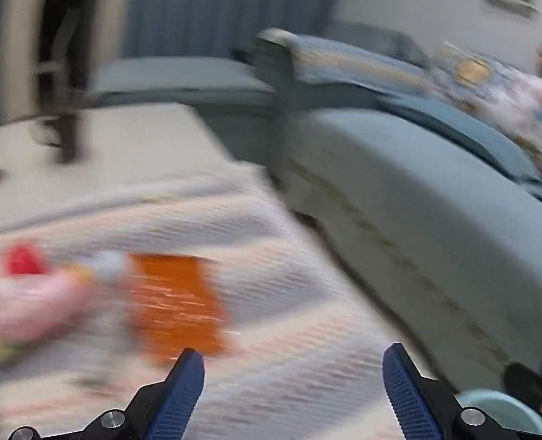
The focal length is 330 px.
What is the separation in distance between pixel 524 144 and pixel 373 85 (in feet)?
2.019

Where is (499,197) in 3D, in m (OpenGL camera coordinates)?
(0.558, 0.075, -0.686)

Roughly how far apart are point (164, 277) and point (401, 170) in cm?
67.3

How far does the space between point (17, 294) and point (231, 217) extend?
29.2 centimetres

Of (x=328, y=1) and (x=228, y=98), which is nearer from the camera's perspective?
(x=228, y=98)

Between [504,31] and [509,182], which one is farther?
[504,31]

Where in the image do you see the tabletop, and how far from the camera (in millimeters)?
(240,431), 207 millimeters

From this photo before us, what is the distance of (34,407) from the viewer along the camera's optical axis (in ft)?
0.606

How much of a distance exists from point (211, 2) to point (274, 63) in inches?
42.08

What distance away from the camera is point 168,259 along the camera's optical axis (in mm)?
308

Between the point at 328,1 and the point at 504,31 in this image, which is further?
the point at 328,1

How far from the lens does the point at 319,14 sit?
85.89 inches

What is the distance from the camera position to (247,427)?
21.1 cm

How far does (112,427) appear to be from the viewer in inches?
2.53

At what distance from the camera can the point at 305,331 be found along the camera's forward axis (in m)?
0.302

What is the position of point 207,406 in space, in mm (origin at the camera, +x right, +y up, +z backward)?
(-51, -139, -222)

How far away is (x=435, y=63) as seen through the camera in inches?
49.89

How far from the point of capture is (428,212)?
2.342ft
